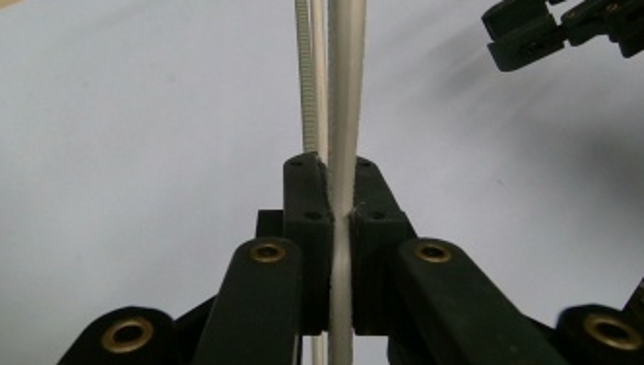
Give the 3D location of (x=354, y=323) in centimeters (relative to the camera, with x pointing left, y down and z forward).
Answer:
(-0.7, 3.0, 8.9)

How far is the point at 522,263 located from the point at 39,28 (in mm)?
423

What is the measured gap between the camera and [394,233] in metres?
0.085

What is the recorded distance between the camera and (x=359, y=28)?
0.072 metres

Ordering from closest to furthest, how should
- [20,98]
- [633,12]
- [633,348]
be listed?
[633,348] → [633,12] → [20,98]

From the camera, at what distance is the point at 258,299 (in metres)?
0.064

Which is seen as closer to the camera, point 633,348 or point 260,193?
point 633,348

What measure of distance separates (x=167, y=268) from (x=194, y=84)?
0.152 m

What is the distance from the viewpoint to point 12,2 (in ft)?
1.148

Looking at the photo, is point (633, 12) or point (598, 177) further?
point (598, 177)

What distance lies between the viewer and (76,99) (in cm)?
30.9

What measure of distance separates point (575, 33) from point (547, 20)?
0.018 meters

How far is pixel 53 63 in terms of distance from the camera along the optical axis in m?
0.321

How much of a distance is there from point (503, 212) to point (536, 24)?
0.450ft

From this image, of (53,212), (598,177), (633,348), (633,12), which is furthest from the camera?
(598,177)

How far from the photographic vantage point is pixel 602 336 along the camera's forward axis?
0.062 meters

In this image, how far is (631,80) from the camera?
1.422 feet

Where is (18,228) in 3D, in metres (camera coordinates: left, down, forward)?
(0.195, 0.029, 0.259)

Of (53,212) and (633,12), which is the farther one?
(53,212)

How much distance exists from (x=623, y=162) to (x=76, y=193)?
44.3cm

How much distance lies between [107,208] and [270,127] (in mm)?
132

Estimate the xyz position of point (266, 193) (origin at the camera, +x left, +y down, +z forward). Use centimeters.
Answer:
(4.0, 0.8, 30.3)

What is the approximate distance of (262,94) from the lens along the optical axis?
0.343m
